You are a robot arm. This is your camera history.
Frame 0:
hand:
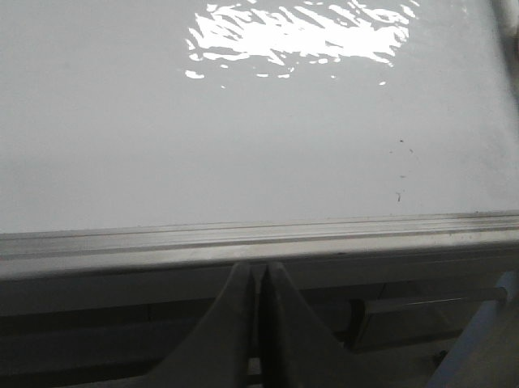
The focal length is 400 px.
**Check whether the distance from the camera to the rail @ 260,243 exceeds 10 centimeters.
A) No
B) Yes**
B

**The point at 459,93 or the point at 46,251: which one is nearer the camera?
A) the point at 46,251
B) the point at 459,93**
A

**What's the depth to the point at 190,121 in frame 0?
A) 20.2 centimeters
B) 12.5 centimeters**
A

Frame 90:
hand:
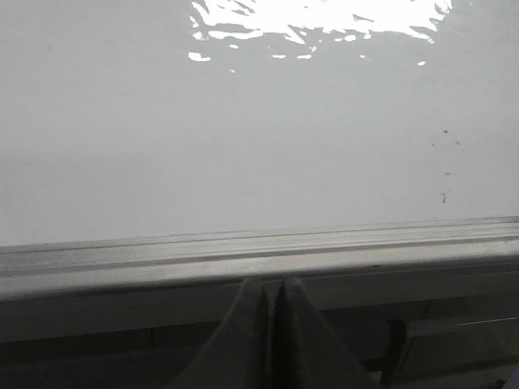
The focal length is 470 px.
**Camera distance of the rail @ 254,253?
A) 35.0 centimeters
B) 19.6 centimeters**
B

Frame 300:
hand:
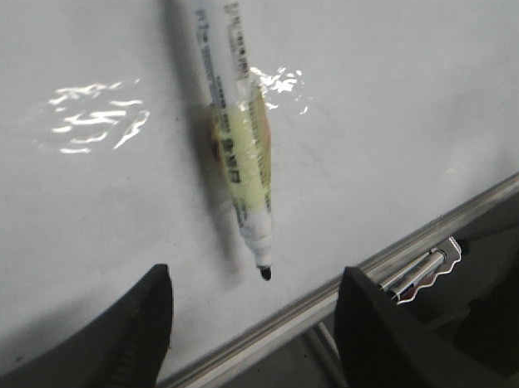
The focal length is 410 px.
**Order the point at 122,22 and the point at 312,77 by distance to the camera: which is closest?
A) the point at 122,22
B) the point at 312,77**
A

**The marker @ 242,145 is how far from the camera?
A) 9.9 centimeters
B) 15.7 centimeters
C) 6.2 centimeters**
B

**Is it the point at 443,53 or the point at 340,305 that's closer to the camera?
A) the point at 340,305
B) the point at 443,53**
A

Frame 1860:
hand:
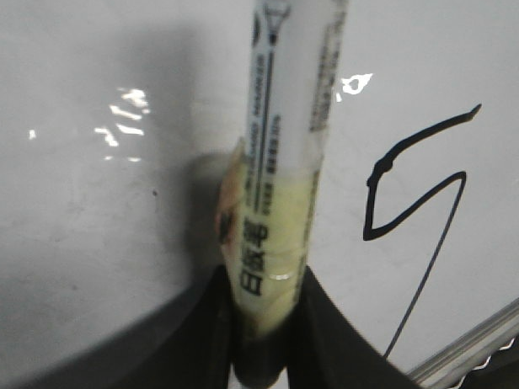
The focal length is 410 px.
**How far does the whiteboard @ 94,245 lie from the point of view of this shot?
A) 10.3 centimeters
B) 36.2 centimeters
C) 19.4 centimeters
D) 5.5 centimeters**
A

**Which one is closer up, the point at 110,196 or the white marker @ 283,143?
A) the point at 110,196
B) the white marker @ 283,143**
B

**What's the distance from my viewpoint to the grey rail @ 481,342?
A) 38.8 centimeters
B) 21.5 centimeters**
B

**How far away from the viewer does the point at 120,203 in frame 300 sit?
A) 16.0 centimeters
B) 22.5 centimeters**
A

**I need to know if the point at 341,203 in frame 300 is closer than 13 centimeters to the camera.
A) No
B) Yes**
A

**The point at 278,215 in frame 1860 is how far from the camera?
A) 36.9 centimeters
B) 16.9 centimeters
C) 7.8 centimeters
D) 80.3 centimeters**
C

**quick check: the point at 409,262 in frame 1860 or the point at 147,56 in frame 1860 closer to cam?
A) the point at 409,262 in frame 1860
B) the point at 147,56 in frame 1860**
B

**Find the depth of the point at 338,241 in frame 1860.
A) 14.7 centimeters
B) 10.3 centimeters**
A

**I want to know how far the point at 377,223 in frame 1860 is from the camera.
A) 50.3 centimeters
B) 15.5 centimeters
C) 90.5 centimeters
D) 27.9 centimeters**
B

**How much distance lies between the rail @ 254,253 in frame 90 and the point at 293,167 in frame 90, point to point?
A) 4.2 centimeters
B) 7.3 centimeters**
A

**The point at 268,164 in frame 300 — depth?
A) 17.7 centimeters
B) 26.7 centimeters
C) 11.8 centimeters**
A

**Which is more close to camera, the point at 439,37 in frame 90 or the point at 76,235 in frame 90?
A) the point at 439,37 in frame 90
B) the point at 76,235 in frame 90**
B

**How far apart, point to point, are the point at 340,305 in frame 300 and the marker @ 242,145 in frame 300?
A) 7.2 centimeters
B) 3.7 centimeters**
A

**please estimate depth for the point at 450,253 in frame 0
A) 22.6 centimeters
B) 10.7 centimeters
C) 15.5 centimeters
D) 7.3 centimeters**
A

